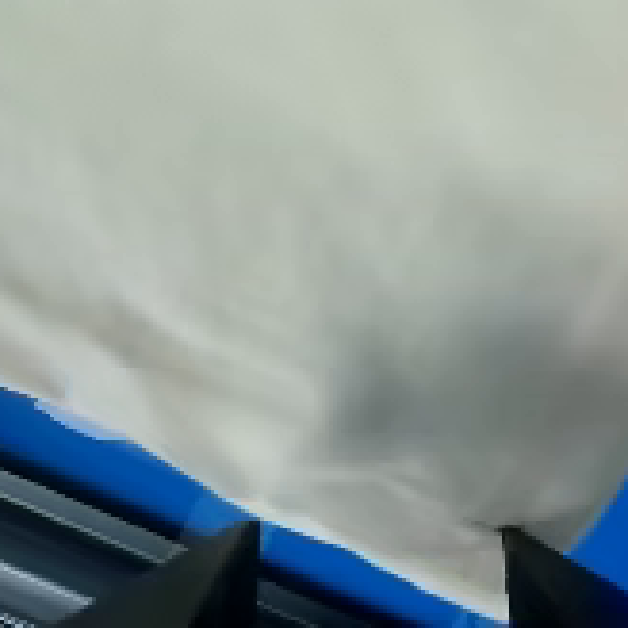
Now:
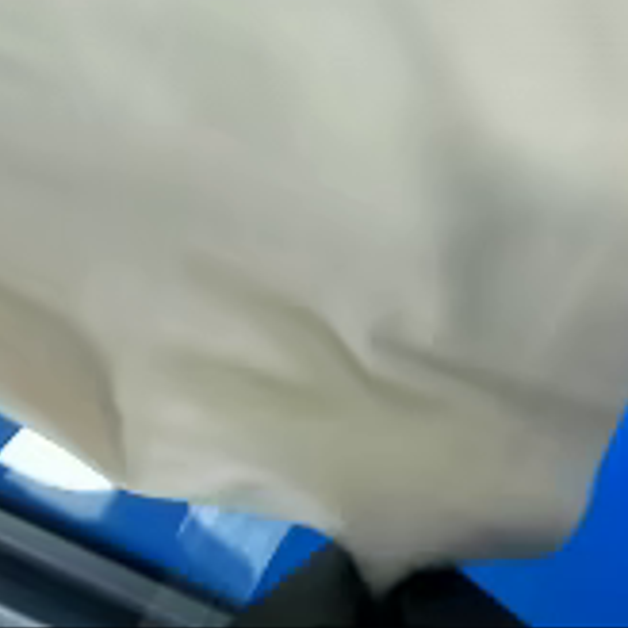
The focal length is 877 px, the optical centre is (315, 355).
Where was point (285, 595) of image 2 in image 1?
on the gripper
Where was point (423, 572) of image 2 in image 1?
on the gripper
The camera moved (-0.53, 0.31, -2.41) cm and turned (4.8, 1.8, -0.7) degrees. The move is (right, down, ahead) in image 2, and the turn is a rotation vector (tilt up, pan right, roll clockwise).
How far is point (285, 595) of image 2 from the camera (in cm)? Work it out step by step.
Same point in image 1: it moves with the camera, so can't triangulate
Depth ≈ 12.4 cm
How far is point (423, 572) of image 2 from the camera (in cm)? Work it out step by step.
Same point in image 1: it moves with the camera, so can't triangulate
Depth ≈ 13.5 cm
